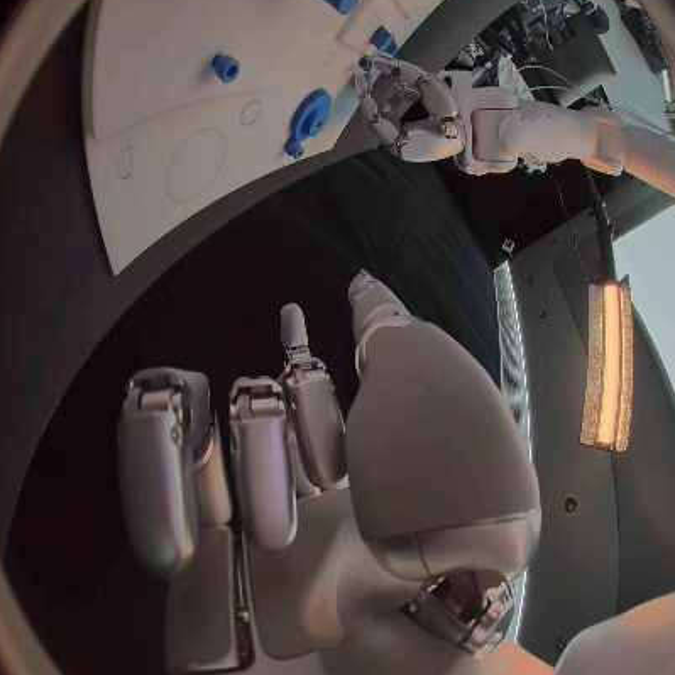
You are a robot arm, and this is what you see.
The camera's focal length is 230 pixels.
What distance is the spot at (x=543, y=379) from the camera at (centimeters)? 122.0 cm
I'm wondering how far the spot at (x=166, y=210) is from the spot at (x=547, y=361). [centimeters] 206.5 cm
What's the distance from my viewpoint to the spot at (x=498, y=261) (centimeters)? 218.5 cm
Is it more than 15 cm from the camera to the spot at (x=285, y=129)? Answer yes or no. yes
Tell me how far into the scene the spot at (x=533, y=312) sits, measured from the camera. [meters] 1.606 m
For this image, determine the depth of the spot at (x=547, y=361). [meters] 1.266 m
